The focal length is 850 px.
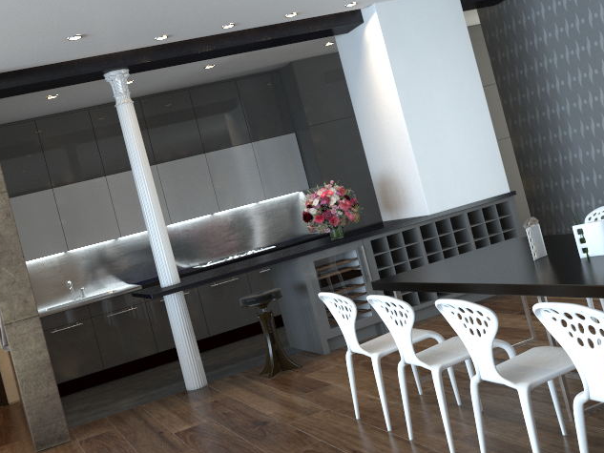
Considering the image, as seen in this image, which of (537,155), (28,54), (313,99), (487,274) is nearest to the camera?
(487,274)

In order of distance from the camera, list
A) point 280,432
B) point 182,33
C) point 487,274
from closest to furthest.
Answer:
point 487,274
point 280,432
point 182,33

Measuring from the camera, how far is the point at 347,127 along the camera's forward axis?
10203mm

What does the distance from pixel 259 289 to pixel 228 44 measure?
314cm

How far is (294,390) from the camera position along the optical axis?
21.2 feet

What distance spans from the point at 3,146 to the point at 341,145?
3866mm

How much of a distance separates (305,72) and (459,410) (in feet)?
19.5

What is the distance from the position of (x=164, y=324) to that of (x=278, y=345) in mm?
2394

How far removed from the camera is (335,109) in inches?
400

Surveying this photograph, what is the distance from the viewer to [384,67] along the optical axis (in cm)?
802

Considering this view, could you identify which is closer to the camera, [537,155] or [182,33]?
[182,33]

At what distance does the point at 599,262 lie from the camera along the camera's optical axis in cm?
421

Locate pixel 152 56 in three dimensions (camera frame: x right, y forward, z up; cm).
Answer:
(-132, 740, 150)

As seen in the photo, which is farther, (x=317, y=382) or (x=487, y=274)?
(x=317, y=382)

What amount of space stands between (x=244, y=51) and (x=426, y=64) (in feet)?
5.74

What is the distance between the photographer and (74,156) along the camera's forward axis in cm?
945

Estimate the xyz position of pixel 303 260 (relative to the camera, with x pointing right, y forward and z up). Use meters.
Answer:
(0.02, 7.54, -0.30)

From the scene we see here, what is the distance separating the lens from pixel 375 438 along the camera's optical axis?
480cm

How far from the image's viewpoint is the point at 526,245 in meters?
5.59

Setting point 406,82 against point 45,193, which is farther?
point 45,193

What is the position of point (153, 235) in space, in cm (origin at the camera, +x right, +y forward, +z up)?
(-131, 746, -7)

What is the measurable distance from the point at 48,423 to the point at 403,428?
10.3ft

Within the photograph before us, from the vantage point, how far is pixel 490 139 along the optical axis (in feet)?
27.1
